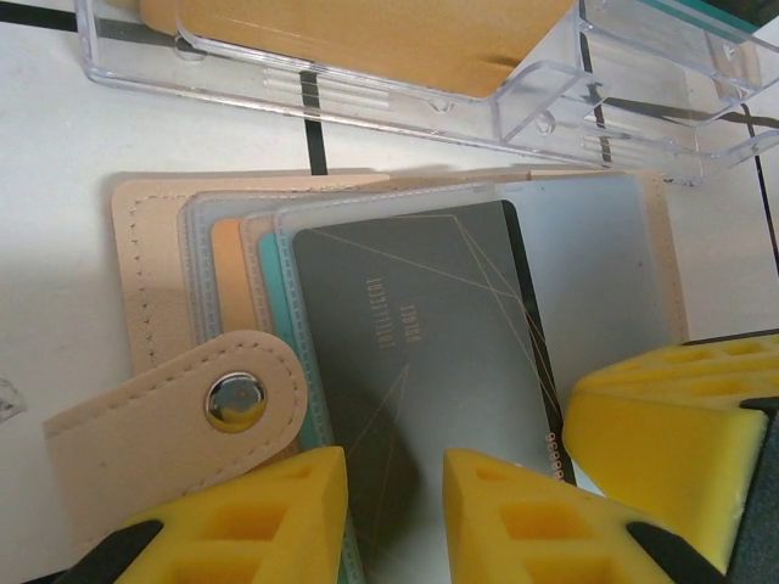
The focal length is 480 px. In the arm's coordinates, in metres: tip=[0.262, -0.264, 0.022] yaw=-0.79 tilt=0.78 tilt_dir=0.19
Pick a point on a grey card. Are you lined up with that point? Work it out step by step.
Grey card: pixel (426, 347)
Spot straight below the gripper: (386, 467)
Error right in the picture ≈ 0.009 m
Error up in the picture ≈ 0.025 m
Picture right, in the arm's axes = (cos(yaw), sin(yaw)) = (cos(-0.79), sin(-0.79)) = (0.704, -0.710)
Picture up, in the arm's axes = (-sin(yaw), cos(yaw)) = (0.710, 0.704)
Move = error right · picture right + error up · picture up = 0.009 · (0.704, -0.710) + 0.025 · (0.710, 0.704) = (0.024, 0.011) m
New position = tip + move = (0.262, -0.264) + (0.024, 0.011) = (0.286, -0.253) m
Distance to move = √(0.024² + 0.011²) = 0.026 m
Lined up (within 0.02 m)? 0.026 ≥ 0.02, so no
